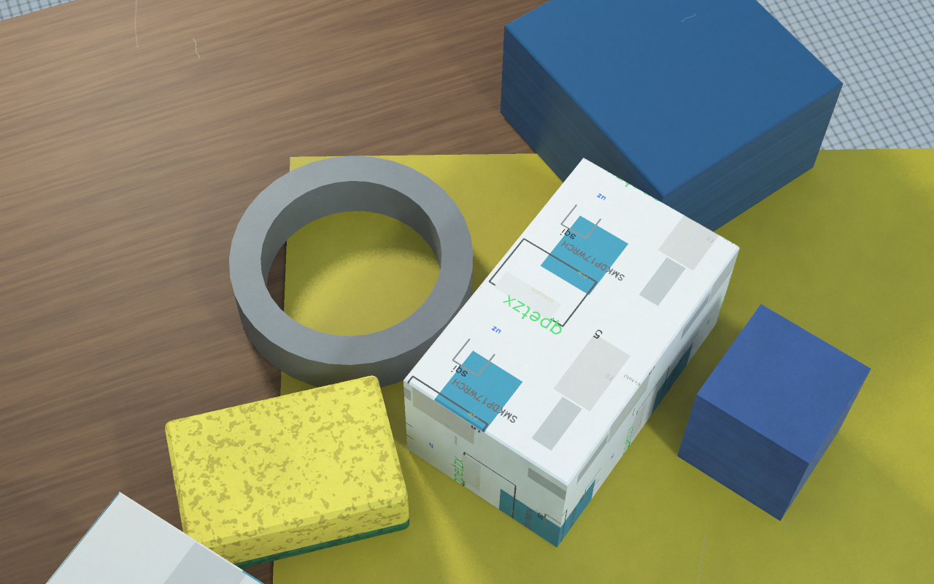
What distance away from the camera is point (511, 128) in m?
0.716

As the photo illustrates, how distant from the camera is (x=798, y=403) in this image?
58.2cm

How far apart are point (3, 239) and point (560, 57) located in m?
0.257

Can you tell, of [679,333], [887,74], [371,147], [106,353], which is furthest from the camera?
[887,74]

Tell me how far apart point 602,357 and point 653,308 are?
0.029 metres

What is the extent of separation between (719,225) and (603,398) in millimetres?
144

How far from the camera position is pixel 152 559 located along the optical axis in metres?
0.529

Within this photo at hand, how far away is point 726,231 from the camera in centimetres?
68.7

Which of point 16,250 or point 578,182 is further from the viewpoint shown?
point 16,250

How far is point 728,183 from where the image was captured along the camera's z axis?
65.4 centimetres

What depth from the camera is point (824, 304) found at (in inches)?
26.34

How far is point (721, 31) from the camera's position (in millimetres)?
662

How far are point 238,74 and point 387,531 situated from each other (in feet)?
0.792

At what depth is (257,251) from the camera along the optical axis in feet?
2.138

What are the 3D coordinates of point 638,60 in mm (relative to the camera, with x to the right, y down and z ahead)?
(72, -98, 654)

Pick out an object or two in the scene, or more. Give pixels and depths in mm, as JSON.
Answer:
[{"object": "sponge", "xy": [289, 473], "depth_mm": 594}]

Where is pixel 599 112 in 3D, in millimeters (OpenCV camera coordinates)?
(55, -74, 640)

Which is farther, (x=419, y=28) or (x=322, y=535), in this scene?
(x=419, y=28)
